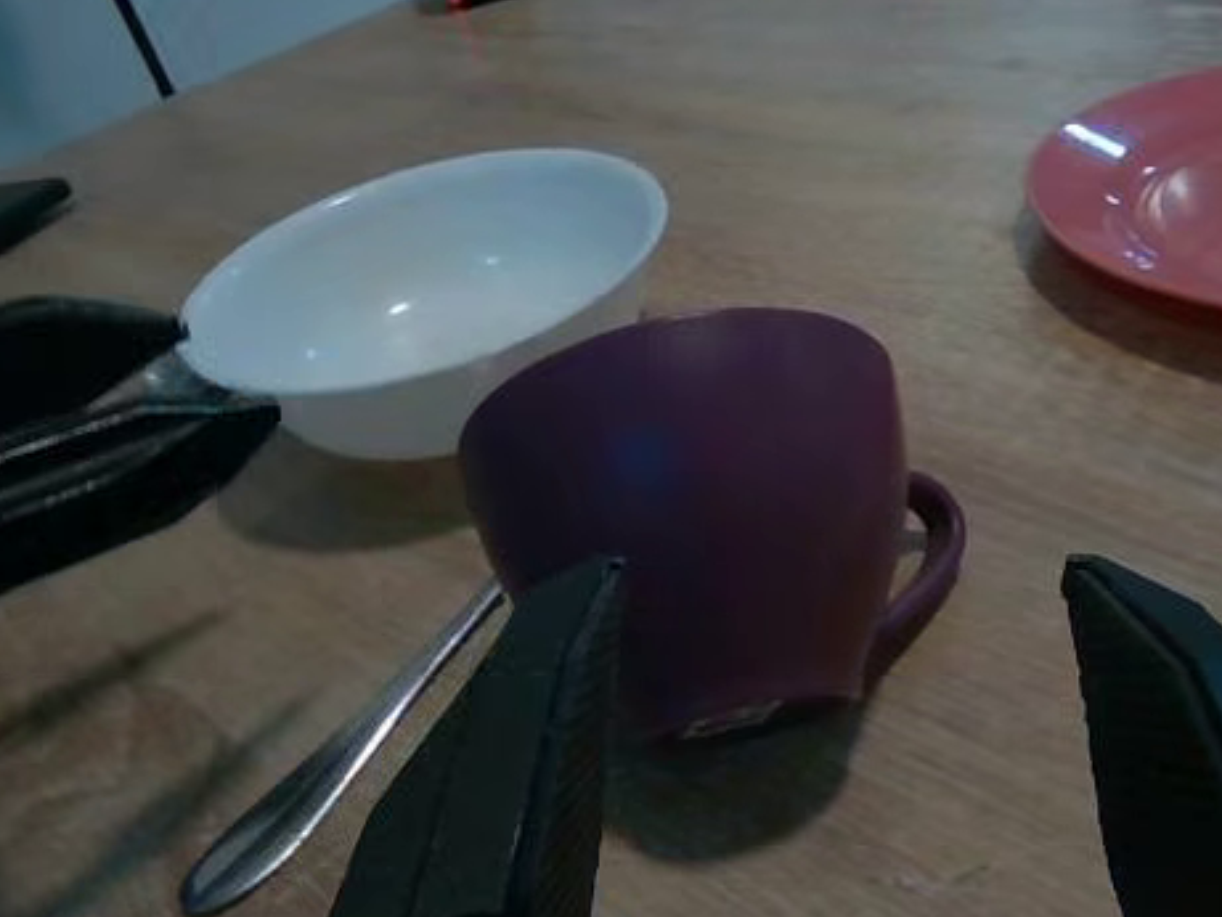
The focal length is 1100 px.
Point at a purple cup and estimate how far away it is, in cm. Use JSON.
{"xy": [788, 555], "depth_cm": 18.7}
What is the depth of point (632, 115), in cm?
55.5
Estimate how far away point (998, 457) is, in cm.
28.3
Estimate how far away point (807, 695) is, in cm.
18.7
